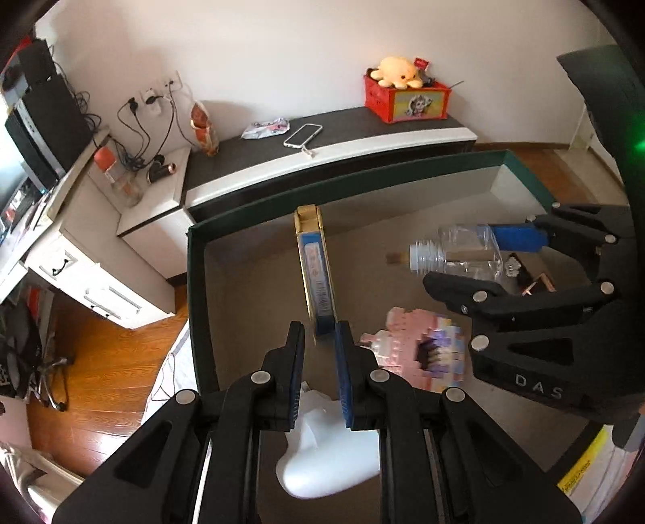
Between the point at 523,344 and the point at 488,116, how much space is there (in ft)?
5.794

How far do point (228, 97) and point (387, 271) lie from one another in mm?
971

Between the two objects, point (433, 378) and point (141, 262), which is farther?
point (141, 262)

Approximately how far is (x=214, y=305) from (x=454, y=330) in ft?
0.469

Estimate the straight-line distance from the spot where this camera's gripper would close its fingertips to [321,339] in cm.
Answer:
2.4

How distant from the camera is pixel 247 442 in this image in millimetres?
48

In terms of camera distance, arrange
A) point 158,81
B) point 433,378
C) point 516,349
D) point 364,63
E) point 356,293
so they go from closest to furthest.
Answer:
1. point 516,349
2. point 433,378
3. point 356,293
4. point 158,81
5. point 364,63

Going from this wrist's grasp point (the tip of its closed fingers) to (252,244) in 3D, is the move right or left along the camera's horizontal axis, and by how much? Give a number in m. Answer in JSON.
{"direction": "left", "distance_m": 0.044}

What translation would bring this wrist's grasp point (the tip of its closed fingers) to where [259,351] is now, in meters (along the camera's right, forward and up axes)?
(-0.036, 0.018, -0.020)

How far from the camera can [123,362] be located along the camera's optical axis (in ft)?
2.841

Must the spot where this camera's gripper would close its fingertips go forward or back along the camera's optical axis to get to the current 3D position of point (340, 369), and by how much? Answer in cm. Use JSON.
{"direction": "back", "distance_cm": 4.3}

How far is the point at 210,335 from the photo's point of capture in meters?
0.124

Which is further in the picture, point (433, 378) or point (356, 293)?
point (356, 293)

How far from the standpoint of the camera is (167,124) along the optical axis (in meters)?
0.745

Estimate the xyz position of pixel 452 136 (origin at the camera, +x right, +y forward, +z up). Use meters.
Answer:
(0.543, 0.789, 0.517)

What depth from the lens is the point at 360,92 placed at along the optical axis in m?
0.898

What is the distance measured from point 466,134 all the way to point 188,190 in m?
1.113

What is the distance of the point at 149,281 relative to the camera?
33.31 inches

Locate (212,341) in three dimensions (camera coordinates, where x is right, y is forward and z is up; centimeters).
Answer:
(-5.7, 12.3, -4.2)

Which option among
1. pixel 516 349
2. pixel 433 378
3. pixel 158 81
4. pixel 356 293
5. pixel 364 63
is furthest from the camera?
pixel 364 63

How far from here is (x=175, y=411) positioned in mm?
55

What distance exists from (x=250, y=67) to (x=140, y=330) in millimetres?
1241

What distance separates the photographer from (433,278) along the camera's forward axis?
13.0 cm

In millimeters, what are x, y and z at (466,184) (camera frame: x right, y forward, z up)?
(135, 185, 73)

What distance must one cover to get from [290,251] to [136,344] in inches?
46.44

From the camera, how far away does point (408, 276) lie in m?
0.170

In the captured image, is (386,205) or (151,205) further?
(151,205)
